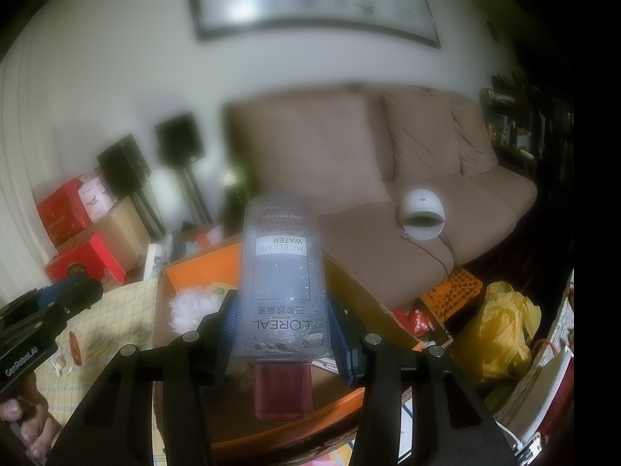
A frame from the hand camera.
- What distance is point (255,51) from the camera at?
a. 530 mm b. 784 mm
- b
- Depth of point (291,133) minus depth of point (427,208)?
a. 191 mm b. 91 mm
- a
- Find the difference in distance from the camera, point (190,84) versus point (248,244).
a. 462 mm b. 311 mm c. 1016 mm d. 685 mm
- d
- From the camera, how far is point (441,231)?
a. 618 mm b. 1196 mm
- a
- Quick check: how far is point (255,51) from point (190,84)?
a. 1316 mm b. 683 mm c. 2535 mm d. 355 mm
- d
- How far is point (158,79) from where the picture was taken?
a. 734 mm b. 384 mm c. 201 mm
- a
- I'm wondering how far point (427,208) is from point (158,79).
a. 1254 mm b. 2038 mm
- a
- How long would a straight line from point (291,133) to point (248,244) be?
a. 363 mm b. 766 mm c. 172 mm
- b
